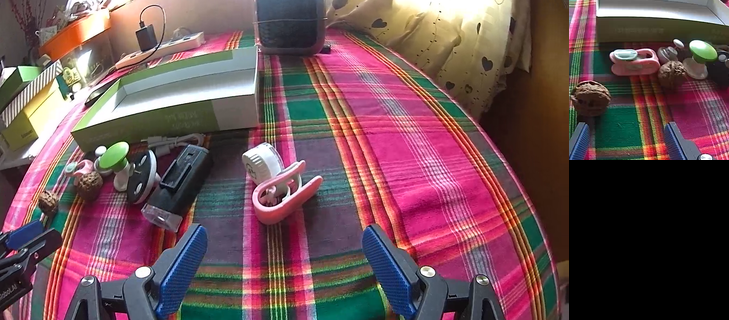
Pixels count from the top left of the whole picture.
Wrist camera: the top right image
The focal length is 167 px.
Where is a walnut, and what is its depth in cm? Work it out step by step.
Position in the image: (590, 97)
Opposite edges: (573, 106), (608, 90)
Size in the image = √((608 − 573)² + (106 − 90)²) = 38 px
Real size ≈ 3.0 cm
Depth = focal length × real size ÷ size in the image = 167 × 3.0 ÷ 38 = 13.2 cm
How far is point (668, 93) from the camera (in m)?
0.158
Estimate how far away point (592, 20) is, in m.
0.235
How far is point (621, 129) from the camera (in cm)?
13.2
